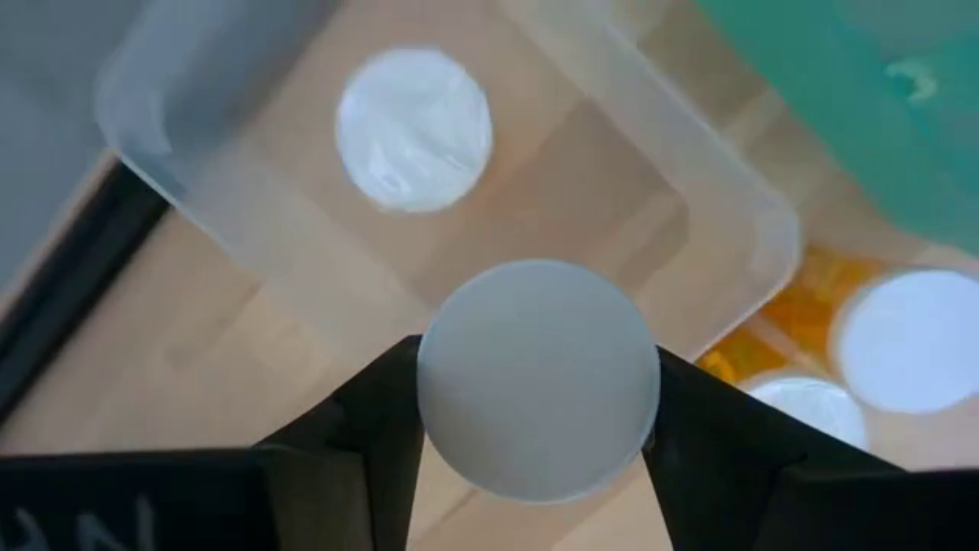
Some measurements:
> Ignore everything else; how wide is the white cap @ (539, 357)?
1.7 in.
